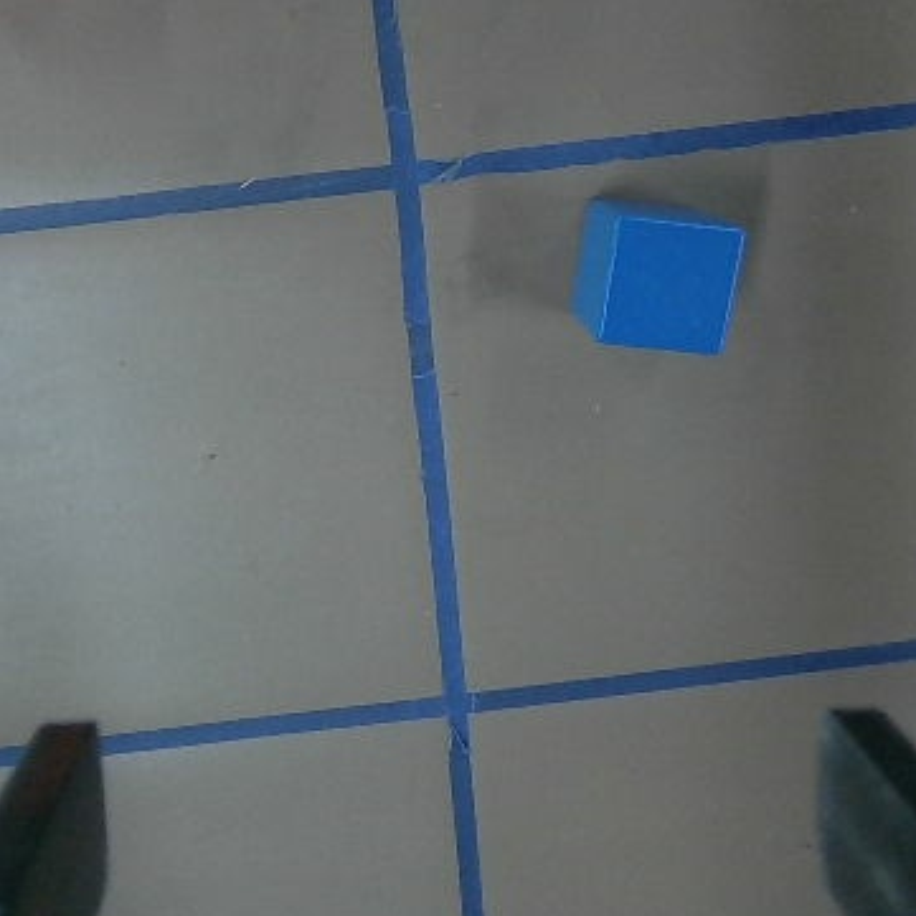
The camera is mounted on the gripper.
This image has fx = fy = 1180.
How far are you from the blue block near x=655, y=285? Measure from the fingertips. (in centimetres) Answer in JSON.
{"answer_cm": 30.9}

